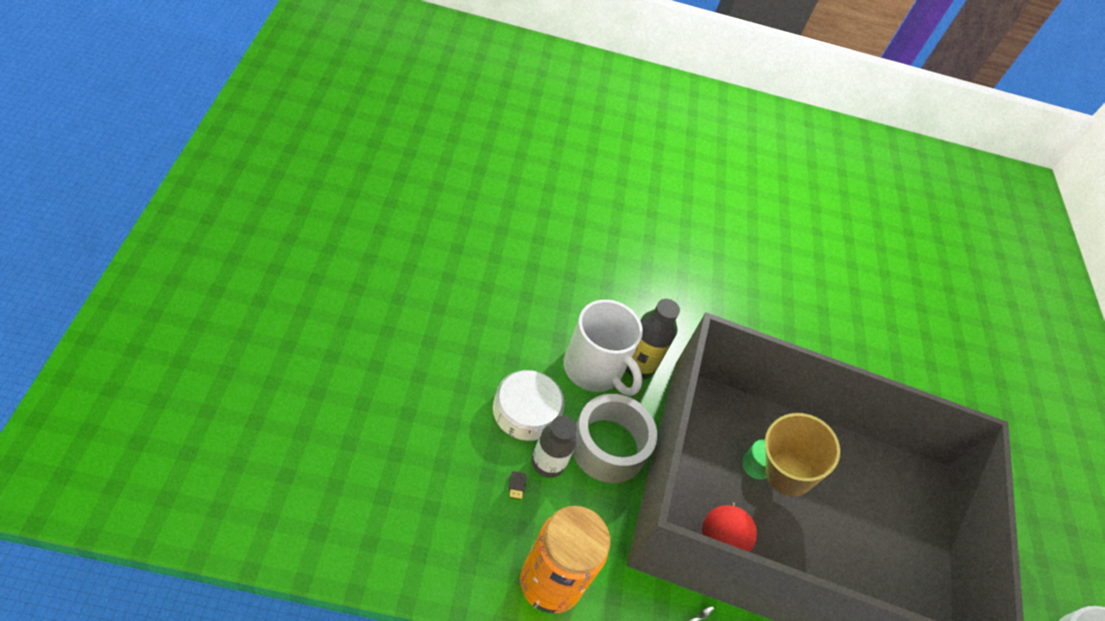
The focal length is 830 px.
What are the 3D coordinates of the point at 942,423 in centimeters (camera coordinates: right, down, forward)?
(49.7, 14.5, 105.6)

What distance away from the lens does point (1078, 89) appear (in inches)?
129.11

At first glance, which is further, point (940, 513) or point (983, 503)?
point (940, 513)

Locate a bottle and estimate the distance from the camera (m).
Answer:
[554,447], 0.938 m

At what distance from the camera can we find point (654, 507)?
35.47 inches

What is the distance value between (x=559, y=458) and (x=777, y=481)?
25.7cm

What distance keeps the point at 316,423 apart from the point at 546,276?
15.13 inches

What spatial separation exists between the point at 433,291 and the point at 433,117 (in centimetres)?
35.1

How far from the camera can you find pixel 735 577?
88.7 cm

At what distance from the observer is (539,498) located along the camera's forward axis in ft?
3.188

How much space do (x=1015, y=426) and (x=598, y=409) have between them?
0.631m

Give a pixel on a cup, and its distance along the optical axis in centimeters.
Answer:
[799, 453], 101.5 centimeters

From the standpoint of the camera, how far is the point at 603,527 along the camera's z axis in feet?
2.690

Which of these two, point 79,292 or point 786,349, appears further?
point 79,292

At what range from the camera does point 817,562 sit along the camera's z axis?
3.255 feet

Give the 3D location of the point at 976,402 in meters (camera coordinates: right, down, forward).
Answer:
(0.615, 0.133, 1.199)

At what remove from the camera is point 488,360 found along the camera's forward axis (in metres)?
1.072

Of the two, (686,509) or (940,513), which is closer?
(686,509)

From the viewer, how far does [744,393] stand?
3.674 ft
